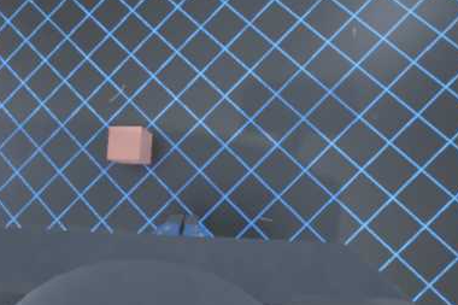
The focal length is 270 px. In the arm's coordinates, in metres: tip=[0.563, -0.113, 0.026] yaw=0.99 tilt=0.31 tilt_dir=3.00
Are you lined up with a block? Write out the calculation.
Block: pixel (129, 145)
Spot straight below the gripper: (192, 217)
Gap right in the picture ≈ -0.038 m
Gap up in the picture ≈ 0.045 m
Picture right, in the arm's axes = (cos(yaw), sin(yaw)) = (cos(0.99), sin(0.99)) = (0.549, 0.836)
Picture up, in the arm's axes = (-sin(yaw), cos(yaw)) = (-0.836, 0.549)
Move = gap right · picture right + gap up · picture up = -0.038 · (0.549, 0.836) + 0.045 · (-0.836, 0.549) = (-0.058, -0.007) m
Goal = tip + move = (0.563, -0.113) + (-0.058, -0.007) = (0.505, -0.120) m
Distance to move = √((-0.058)² + (-0.007)²) = 0.058 m
Lined up (within 0.02 m)? 0.058 ≥ 0.02, so no
